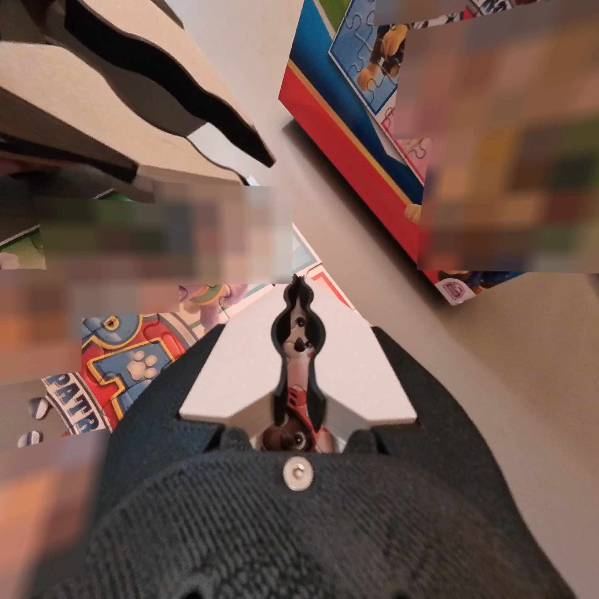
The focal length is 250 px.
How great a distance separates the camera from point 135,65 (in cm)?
10.7

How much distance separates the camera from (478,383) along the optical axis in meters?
0.154

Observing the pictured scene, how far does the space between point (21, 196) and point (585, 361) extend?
372 millimetres

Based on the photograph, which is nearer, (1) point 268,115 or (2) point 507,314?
(2) point 507,314

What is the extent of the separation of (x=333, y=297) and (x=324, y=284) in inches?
1.94

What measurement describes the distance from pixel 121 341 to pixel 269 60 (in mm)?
233

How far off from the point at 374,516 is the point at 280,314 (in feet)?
0.223

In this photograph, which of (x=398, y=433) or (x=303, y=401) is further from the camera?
(x=303, y=401)

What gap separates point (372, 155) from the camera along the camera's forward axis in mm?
142

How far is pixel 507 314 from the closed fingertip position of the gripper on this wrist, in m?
0.140

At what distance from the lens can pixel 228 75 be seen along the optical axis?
0.192 meters

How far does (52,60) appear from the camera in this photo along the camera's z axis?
0.265ft

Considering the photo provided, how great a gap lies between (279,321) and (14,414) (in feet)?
0.493

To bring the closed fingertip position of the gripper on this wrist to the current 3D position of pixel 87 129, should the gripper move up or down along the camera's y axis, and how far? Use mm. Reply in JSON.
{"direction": "up", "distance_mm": 43}

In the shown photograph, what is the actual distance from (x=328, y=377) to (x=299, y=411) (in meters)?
0.077

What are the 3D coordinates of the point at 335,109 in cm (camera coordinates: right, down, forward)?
(2.1, -11.0, 14.6)

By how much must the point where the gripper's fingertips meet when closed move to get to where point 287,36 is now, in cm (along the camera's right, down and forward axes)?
(-1.0, -20.2, 5.4)

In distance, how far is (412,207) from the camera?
0.453ft

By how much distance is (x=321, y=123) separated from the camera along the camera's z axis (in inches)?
6.16

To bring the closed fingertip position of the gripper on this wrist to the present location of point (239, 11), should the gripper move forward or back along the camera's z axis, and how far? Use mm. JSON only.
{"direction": "forward", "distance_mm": 55}

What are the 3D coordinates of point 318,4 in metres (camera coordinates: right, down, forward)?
(0.009, -0.151, 0.128)

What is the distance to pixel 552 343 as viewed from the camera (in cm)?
16.4

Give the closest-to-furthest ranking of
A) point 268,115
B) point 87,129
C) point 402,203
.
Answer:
point 87,129 → point 402,203 → point 268,115

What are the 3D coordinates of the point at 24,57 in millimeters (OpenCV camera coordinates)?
(-84, -74, 76)

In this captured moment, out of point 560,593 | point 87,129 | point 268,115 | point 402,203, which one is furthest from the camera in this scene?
point 268,115

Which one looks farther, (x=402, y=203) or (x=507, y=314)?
(x=507, y=314)

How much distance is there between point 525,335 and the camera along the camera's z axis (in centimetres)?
16.4
